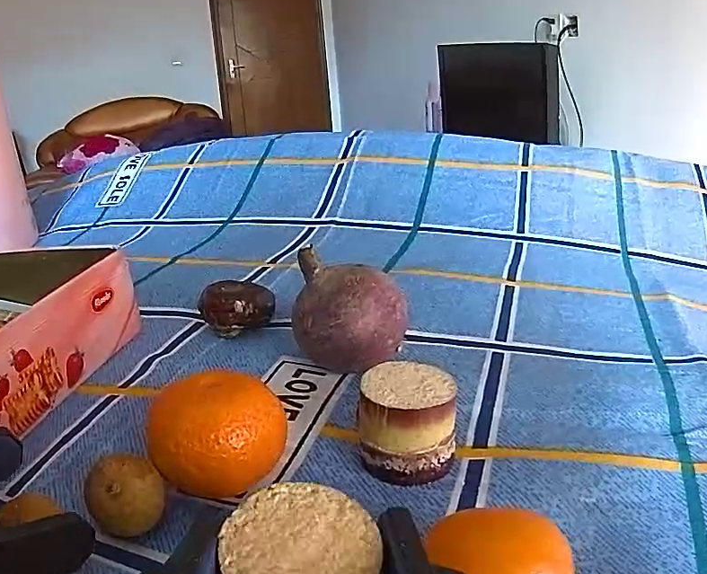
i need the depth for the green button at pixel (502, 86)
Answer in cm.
not visible
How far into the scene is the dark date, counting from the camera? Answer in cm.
26.6 cm
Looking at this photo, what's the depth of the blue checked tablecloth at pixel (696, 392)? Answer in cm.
20.2 cm
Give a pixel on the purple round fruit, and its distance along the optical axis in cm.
(350, 315), 21.9 cm
